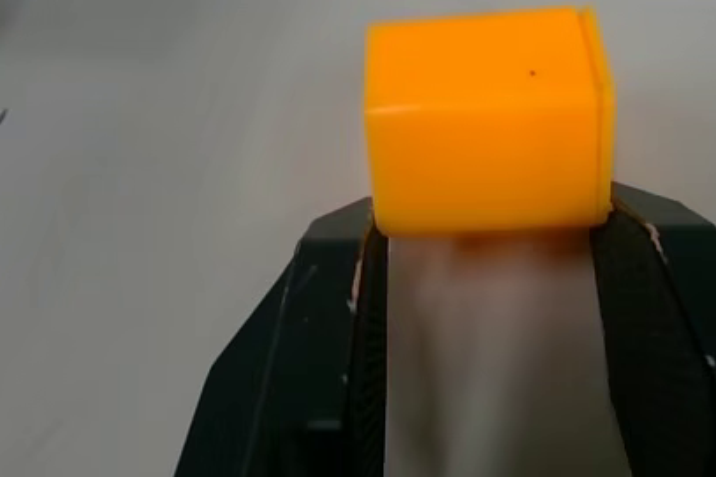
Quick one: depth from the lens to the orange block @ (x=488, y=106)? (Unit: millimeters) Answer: The depth is 80 mm.
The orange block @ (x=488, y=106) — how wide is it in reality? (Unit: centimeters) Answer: About 2.9 cm across.
